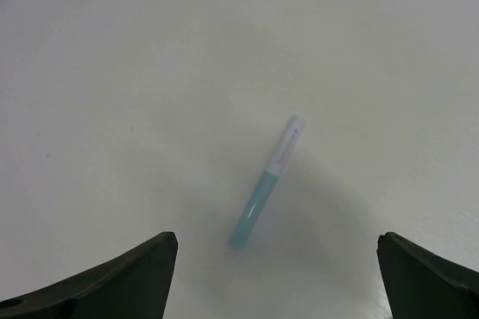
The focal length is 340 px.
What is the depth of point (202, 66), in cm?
32.2
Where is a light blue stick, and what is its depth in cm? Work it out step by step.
Location: (266, 183)
Edge pixels: (234, 247), (300, 117)
Size in pixels = sqrt((300 - 234)^2 + (247 - 117)^2) = 146 px
True size ≈ 12.6 cm
Distance = focal length * true size / size in pixels = 340 * 12.6 / 146 = 29.3 cm
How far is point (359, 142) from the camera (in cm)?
28.6
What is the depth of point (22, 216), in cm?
32.9
